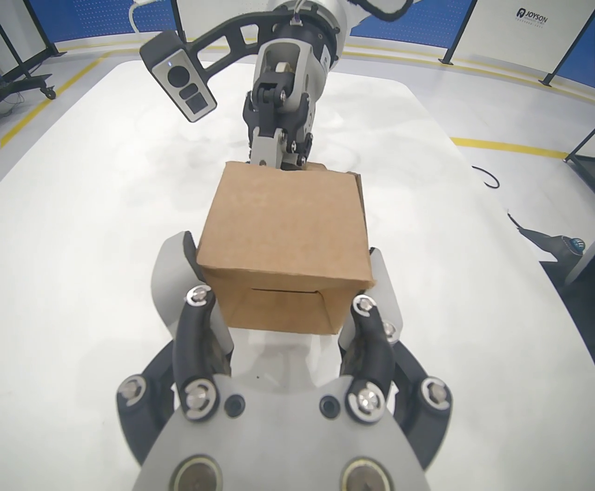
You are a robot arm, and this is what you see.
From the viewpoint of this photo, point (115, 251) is 18.6 centimetres away.
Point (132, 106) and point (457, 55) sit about 374.8 centimetres from each other.
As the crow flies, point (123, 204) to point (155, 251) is 7.3 centimetres.
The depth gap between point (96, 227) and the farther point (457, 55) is 221.5 centimetres.
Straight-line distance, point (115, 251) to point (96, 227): 3.9 centimetres.
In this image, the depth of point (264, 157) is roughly 16.0 centimetres.
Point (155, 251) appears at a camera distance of 18.9 centimetres.
